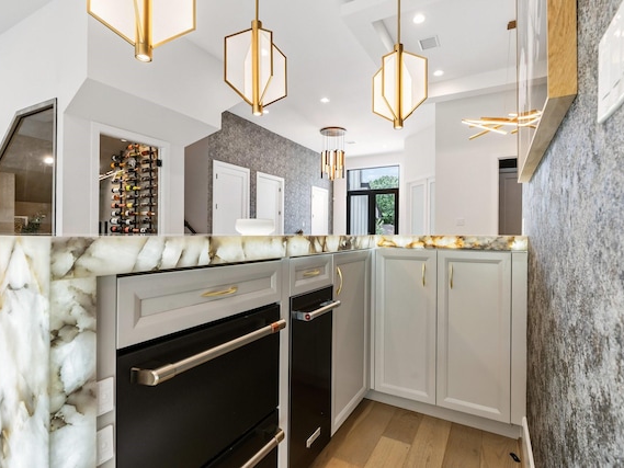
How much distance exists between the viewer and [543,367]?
99cm

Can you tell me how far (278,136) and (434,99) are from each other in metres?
3.04

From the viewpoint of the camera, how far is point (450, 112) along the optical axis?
4651 mm

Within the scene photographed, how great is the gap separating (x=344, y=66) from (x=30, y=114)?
322 cm

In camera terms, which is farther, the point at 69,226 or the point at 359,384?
the point at 69,226

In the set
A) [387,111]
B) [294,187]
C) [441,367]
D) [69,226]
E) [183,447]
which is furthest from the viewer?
[294,187]

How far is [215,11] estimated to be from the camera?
2994mm

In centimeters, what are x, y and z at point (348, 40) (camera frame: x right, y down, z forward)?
(37, -199, 341)

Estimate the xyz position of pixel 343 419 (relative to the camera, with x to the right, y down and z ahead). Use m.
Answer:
(0.16, 0.93, 1.67)

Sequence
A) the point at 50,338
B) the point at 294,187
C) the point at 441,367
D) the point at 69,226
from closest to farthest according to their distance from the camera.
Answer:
the point at 50,338
the point at 441,367
the point at 69,226
the point at 294,187

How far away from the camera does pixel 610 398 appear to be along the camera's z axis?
16.7 inches

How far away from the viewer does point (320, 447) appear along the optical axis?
4.71 ft

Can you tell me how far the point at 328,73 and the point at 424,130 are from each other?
2.94 m

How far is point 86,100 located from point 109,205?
8.56ft

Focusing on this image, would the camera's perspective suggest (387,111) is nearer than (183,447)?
No

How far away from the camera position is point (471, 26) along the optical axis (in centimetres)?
318

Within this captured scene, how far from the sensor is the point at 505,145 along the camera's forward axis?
4.24 metres

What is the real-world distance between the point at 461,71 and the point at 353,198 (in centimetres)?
488

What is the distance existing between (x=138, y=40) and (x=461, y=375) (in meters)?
2.13

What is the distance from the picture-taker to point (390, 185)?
27.8 ft

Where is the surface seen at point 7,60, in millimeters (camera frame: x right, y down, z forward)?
(-3067, -1747, 3448)

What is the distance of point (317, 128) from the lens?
623 cm
